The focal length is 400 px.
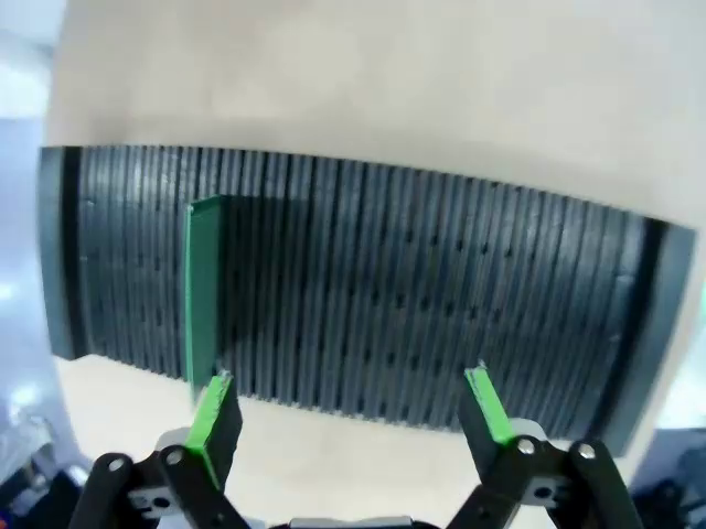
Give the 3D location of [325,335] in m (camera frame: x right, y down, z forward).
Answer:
(-0.018, 0.043, 0.264)

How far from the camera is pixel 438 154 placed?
0.824 feet

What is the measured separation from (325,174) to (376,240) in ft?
0.169

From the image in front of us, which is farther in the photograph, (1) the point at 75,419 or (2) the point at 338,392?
(1) the point at 75,419

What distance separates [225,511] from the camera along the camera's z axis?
0.254 ft

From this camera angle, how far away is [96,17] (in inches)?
9.89

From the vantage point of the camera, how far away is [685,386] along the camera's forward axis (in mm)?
261

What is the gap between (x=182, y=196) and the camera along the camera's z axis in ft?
0.827

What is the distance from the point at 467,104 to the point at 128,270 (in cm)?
27.0

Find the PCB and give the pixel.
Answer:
(201,287)

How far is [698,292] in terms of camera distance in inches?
9.62

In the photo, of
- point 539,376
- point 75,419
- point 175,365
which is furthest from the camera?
point 75,419

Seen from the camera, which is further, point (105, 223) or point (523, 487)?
point (105, 223)

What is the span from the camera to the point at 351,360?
0.870 ft

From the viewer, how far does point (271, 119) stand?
0.258 meters

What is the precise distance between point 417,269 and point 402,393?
0.088 m

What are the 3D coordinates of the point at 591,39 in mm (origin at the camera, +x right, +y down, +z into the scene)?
(174, -169, 219)

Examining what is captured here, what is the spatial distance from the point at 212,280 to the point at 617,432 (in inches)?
12.18
